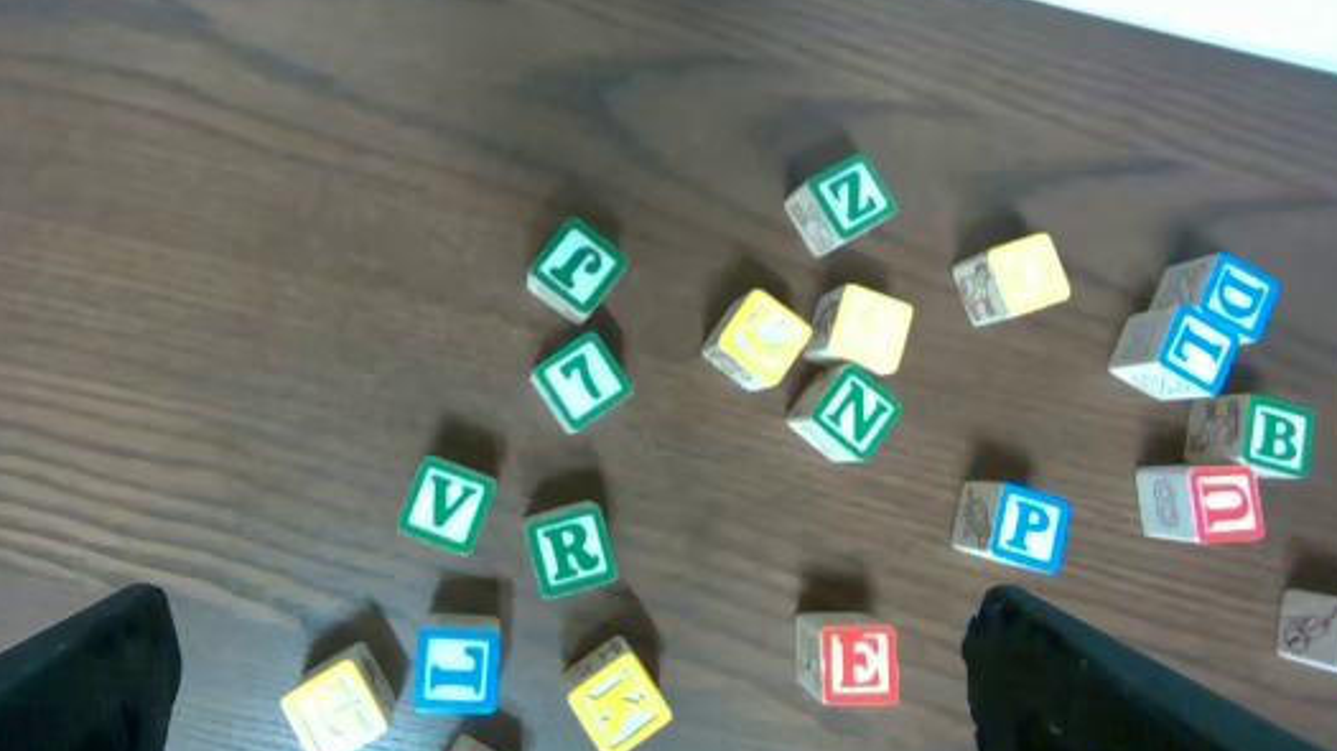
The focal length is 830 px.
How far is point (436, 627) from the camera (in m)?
0.312
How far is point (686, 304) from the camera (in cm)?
36.8
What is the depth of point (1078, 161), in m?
0.391
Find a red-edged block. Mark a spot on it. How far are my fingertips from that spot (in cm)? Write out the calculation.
Where the fingertips would meet: at (555, 636), depth: about 9.5 cm
Red-edged block: at (1228, 510), depth: about 34.1 cm
Forward = object depth - fingertip depth = 34.1 - 9.5 = 24.6 cm
Right of the fingertips: about 27.8 cm
Down from the fingertips: about 3.6 cm
Total distance = sqrt(forward^2 + right^2 + down^2) = sqrt(24.6^2 + 27.8^2 + 3.6^2) = 37.3 cm
